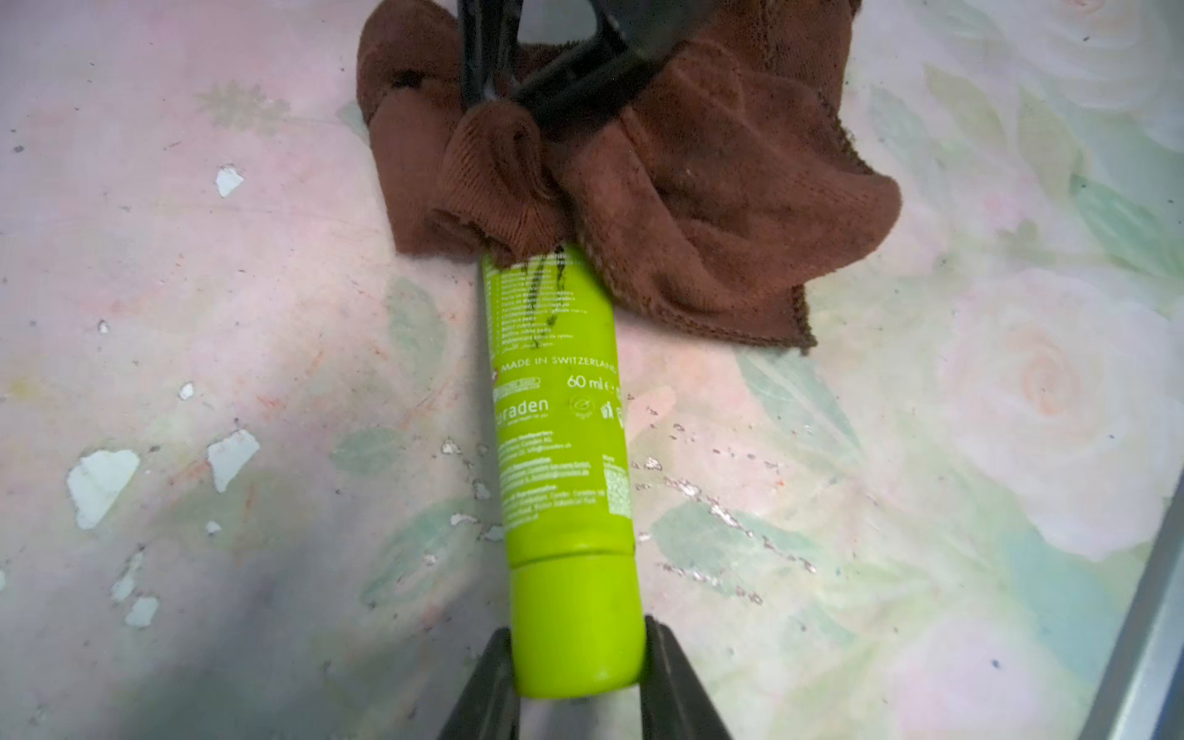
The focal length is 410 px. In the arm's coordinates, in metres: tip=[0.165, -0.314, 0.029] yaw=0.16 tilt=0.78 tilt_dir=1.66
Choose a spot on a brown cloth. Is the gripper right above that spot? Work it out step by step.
Brown cloth: at (706, 211)
Spot straight below the gripper: (581, 625)
Error right in the image ≈ 0.039 m
Error up in the image ≈ 0.106 m
Image right, in the arm's axes = (cos(yaw), sin(yaw)) = (cos(0.16), sin(0.16)) = (0.987, 0.159)
Image up, in the arm's axes = (-sin(yaw), cos(yaw)) = (-0.159, 0.987)
Move = error right · image right + error up · image up = 0.039 · (0.987, 0.159) + 0.106 · (-0.159, 0.987) = (0.022, 0.111) m
Goal = tip + move = (0.165, -0.314) + (0.022, 0.111) = (0.187, -0.203) m
Length of the move = √(0.022² + 0.111²) = 0.113 m
Lined up (within 0.02 m)? 0.113 ≥ 0.02, so no
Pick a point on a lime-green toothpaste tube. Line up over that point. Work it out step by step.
Lime-green toothpaste tube: at (558, 415)
Spot straight below the gripper: (581, 625)
Error right in the image ≈ -0.005 m
Error up in the image ≈ 0.043 m
Image right, in the arm's axes = (cos(yaw), sin(yaw)) = (cos(0.16), sin(0.16)) = (0.987, 0.159)
Image up, in the arm's axes = (-sin(yaw), cos(yaw)) = (-0.159, 0.987)
Move = error right · image right + error up · image up = -0.005 · (0.987, 0.159) + 0.043 · (-0.159, 0.987) = (-0.012, 0.042) m
Goal = tip + move = (0.165, -0.314) + (-0.012, 0.042) = (0.153, -0.272) m
Length of the move = √((-0.012)² + 0.042²) = 0.044 m
Lined up to begin with (within 0.02 m)? 0.044 ≥ 0.02, so no
